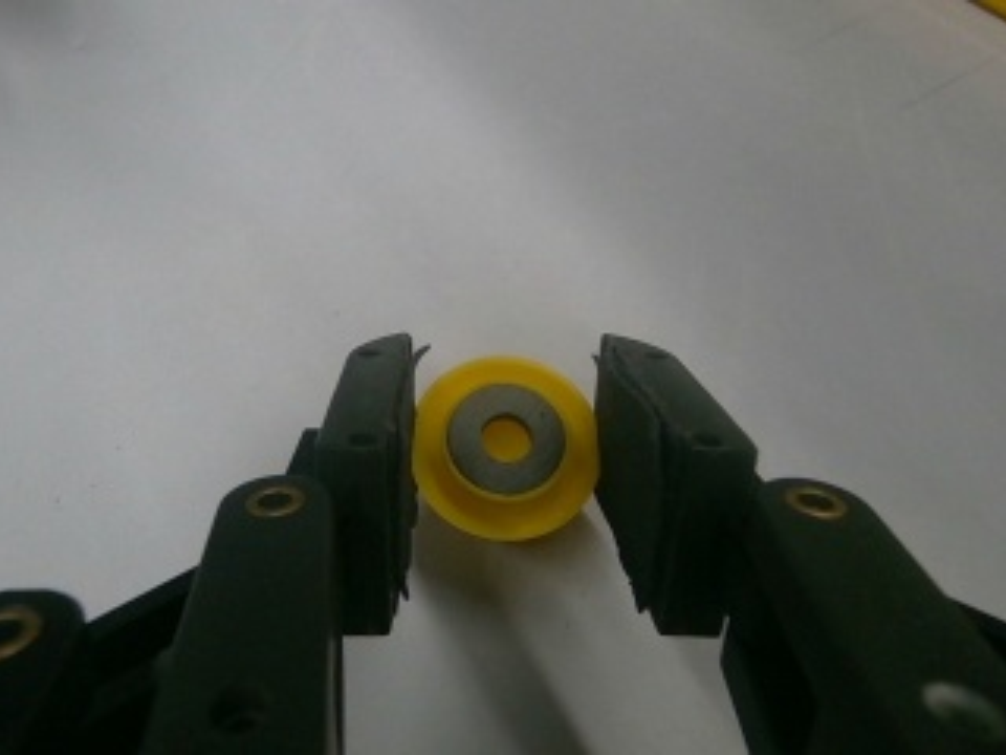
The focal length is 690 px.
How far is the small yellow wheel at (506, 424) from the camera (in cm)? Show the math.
Physical size ≈ 2.4 cm
Edge pixels: (506, 357), (506, 539)
Size in the image = 539 - 357 = 182 px
Distance from the camera = focal length · physical size / size in the image = 690 · 2.4 / 182 = 9.1 cm
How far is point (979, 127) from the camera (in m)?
0.16
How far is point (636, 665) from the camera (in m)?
0.10
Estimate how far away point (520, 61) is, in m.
0.18
